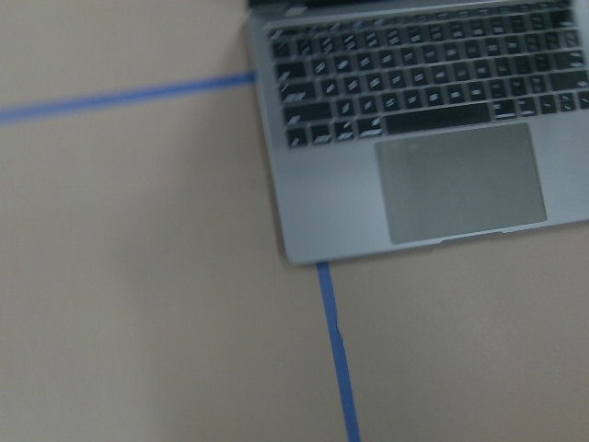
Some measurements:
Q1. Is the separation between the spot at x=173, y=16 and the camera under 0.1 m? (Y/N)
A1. N

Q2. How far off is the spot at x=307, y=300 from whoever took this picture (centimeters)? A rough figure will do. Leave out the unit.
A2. 34

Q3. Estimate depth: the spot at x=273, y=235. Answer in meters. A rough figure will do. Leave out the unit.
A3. 0.34

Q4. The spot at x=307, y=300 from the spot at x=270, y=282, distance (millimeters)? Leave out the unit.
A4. 33

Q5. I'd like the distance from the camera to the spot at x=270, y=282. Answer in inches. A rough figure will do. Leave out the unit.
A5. 13

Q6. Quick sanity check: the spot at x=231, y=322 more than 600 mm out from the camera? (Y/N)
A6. N

